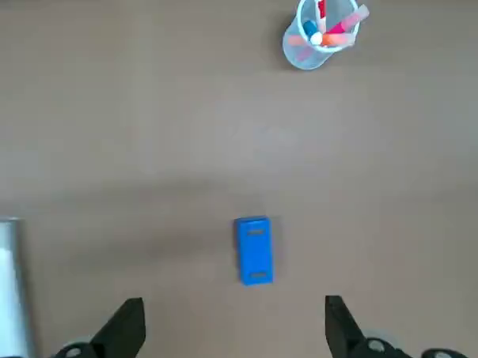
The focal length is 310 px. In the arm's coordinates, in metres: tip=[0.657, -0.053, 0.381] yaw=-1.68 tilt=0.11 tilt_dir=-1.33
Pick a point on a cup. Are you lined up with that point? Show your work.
Cup: pixel (315, 48)
Where the gripper would land: (226, 206)
Offset right in the picture ≈ 0.124 m
Offset up in the picture ≈ 0.233 m
Picture right, in the arm's axes = (cos(yaw), sin(yaw)) = (cos(-1.68), sin(-1.68)) = (-0.109, -0.994)
Picture up, in the arm's axes = (-sin(yaw), cos(yaw)) = (0.994, -0.109)
Move = offset right · picture right + offset up · picture up = 0.124 · (-0.109, -0.994) + 0.233 · (0.994, -0.109) = (0.218, -0.149) m
Goal = tip + move = (0.657, -0.053) + (0.218, -0.149) = (0.875, -0.202) m
Length of the move = √(0.218² + (-0.149)²) = 0.264 m
Lined up (within 0.02 m)? 0.264 ≥ 0.02, so no
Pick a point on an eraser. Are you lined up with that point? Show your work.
Eraser: pixel (256, 250)
Where the gripper would land: (226, 206)
Offset right in the picture ≈ 0.047 m
Offset up in the picture ≈ -0.069 m
Picture right, in the arm's axes = (cos(yaw), sin(yaw)) = (cos(-1.68), sin(-1.68)) = (-0.109, -0.994)
Picture up, in the arm's axes = (-sin(yaw), cos(yaw)) = (0.994, -0.109)
Move = offset right · picture right + offset up · picture up = 0.047 · (-0.109, -0.994) + (-0.069) · (0.994, -0.109) = (-0.074, -0.039) m
Goal = tip + move = (0.657, -0.053) + (-0.074, -0.039) = (0.583, -0.092) m
Length of the move = √((-0.074)² + (-0.039)²) = 0.084 m
Lined up (within 0.02 m)? 0.084 ≥ 0.02, so no
